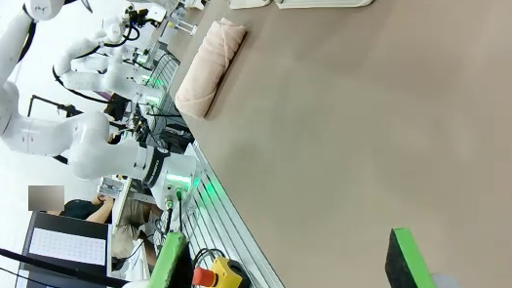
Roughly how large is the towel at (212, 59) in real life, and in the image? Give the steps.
True size: about 21.3 cm
Edges: (186, 113), (231, 22)
Size in pixels = sqrt((231 - 186)^2 + (113 - 22)^2) = 102 px
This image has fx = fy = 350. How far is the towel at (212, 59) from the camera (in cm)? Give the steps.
Distance from the camera = focal length * true size / size in pixels = 350 * 21.3 / 102 = 73.1 cm
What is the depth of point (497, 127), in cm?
22.9
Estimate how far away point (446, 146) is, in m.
0.26
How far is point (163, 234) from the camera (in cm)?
108.6
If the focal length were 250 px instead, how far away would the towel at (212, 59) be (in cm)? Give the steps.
Distance from the camera = focal length * true size / size in pixels = 250 * 21.3 / 102 = 52.2 cm
